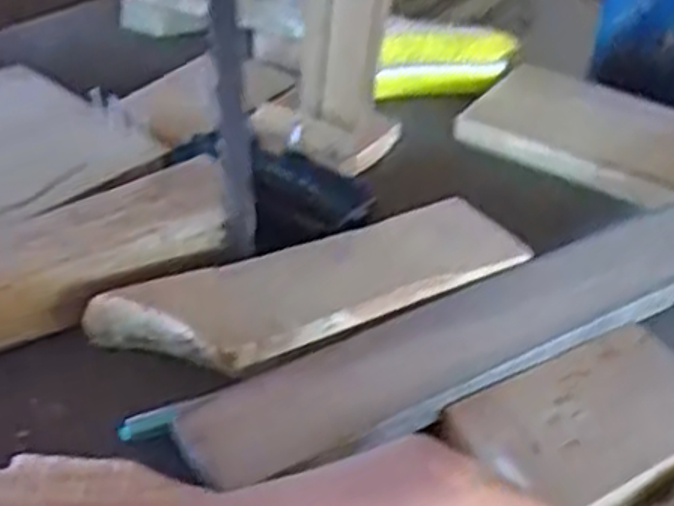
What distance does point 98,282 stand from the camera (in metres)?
0.433

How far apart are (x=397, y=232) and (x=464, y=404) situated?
0.351ft

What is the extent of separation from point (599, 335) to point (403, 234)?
0.346 ft

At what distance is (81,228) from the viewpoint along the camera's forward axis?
449 mm

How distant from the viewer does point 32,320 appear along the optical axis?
0.429m

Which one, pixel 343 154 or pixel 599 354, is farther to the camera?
pixel 343 154

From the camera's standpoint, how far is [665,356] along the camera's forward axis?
1.445ft

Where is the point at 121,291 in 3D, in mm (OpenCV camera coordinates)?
(-95, 17, 431)

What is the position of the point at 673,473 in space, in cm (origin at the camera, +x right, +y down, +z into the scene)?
(13.6, 8.9, 38.5)

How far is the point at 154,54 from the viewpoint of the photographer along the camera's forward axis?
0.642m

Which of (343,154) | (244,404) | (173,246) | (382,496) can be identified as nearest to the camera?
(382,496)

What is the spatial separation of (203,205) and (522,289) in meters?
0.154

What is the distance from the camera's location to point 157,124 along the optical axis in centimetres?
55.6

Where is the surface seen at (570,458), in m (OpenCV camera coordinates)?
(0.093, 0.082, 0.383)

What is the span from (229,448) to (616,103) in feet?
1.100

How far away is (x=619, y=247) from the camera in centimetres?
47.0

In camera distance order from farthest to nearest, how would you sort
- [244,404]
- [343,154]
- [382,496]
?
[343,154], [244,404], [382,496]

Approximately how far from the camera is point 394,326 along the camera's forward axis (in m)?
0.434

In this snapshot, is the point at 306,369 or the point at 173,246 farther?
the point at 173,246

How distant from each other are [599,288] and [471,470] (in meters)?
0.188

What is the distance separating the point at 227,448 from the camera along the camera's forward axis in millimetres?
379

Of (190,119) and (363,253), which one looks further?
(190,119)

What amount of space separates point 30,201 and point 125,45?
23.5 cm
